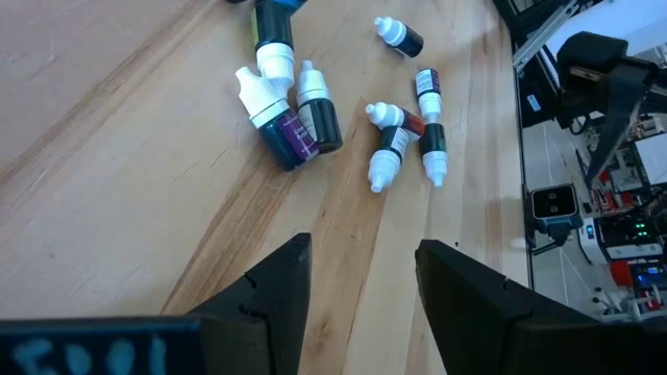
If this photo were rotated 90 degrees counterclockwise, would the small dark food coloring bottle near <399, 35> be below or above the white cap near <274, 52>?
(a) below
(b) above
(b) above
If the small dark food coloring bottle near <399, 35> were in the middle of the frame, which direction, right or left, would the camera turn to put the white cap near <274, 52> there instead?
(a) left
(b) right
(a) left
